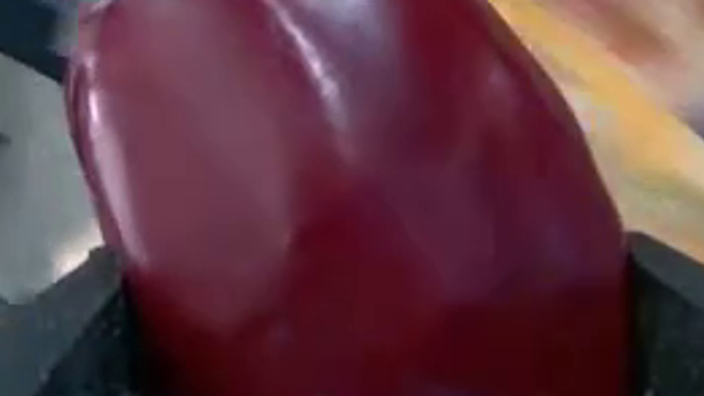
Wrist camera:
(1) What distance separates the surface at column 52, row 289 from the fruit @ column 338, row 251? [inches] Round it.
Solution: 1 inch
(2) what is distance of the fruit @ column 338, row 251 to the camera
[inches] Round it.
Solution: 3 inches
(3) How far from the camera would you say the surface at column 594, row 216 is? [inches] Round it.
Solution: 4 inches
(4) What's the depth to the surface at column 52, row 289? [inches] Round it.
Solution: 3 inches
